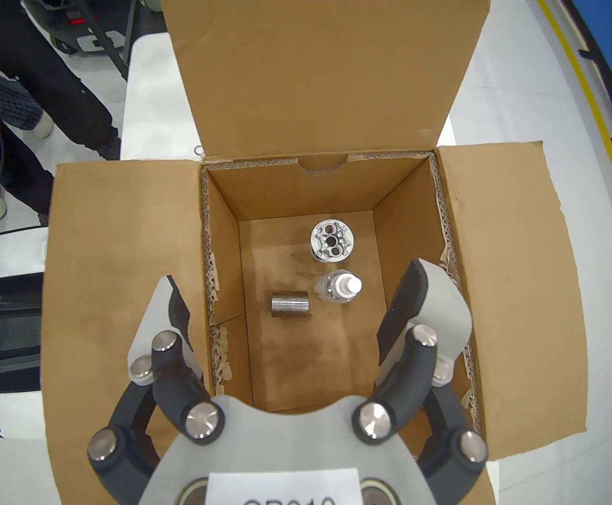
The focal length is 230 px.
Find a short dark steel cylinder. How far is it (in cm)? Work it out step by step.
Position in the image: (290, 306)
Opposite edges: (270, 304), (309, 304)
Apparent size = 309 - 270 = 39 px
Physical size: about 5.2 cm
Distance from the camera = focal length * physical size / apparent size = 230 * 5.2 / 39 = 30.7 cm
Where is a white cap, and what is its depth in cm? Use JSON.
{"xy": [338, 287], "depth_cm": 23.5}
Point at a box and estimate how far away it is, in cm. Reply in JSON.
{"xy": [325, 71], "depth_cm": 16.0}
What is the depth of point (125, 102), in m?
0.39
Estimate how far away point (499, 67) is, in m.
1.23
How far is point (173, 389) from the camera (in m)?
0.07
